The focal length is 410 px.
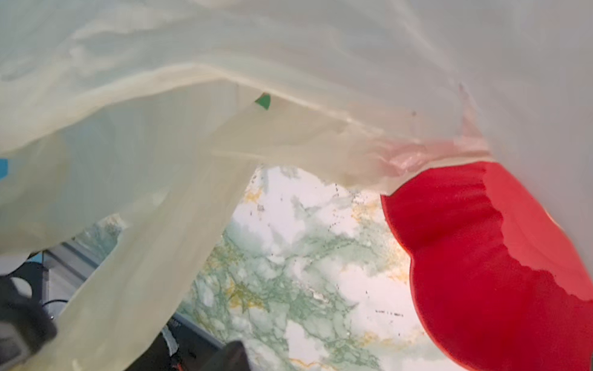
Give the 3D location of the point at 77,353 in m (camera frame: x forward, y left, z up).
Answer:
(0.197, 0.078, -0.058)

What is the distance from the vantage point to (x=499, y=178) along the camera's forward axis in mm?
264

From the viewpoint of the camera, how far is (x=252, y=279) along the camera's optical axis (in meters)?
0.47

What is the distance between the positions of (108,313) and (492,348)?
0.21 m

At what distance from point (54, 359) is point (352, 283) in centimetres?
22.9

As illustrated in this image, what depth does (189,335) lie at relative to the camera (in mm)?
544

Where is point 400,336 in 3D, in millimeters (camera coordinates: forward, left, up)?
(348, -89, -119)

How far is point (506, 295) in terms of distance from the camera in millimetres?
264

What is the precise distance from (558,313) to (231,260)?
333 mm

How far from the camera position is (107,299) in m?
0.20

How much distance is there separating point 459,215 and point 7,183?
0.24m

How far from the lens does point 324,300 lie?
401 millimetres

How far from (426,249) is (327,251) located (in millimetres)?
131

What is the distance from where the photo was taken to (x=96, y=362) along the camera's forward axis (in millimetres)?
199

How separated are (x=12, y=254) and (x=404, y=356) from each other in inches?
10.71

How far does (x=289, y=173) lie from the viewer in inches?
15.92

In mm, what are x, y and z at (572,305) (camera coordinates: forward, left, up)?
(242, -181, -78)

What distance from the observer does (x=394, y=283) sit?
34.3 centimetres
